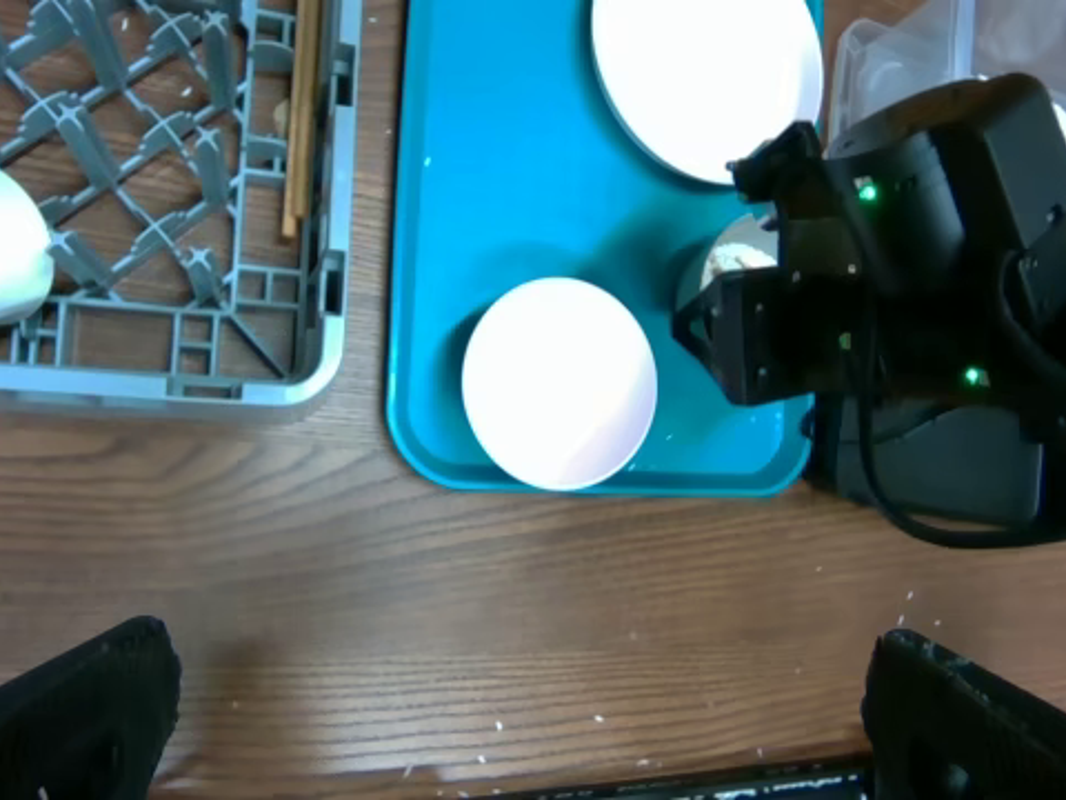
Prompt: The white cup at (x=558, y=363) — how wide is it in reality? Use cm. Round it. Spell it out.
Response: eleven centimetres

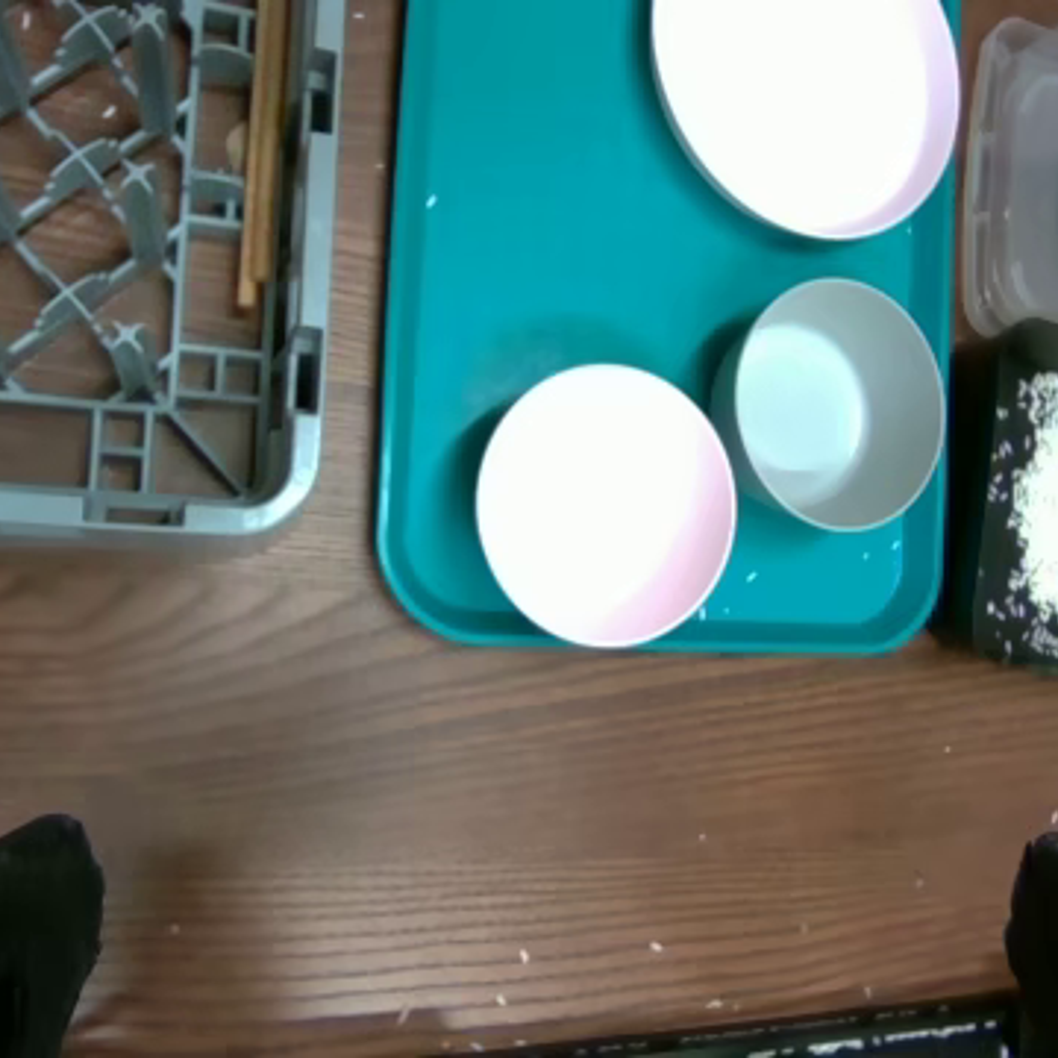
Prompt: The bowl at (x=603, y=474) — how wide is it in reality? Use cm. Round it. Spell it out.
Response: twelve centimetres

